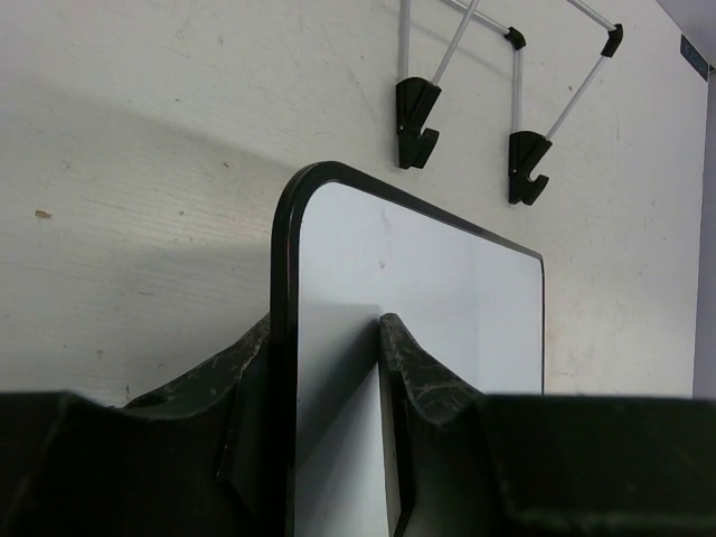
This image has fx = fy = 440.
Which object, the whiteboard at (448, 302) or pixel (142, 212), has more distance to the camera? pixel (142, 212)
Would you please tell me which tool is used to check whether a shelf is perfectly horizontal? A spirit level
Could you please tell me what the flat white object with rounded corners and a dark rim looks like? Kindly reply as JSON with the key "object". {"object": "whiteboard"}
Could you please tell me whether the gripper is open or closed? Partly open
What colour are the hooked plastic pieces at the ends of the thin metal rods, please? Black
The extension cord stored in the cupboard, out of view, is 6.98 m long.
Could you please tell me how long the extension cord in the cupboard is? 6.98 m
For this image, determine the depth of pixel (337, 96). 33.2 cm
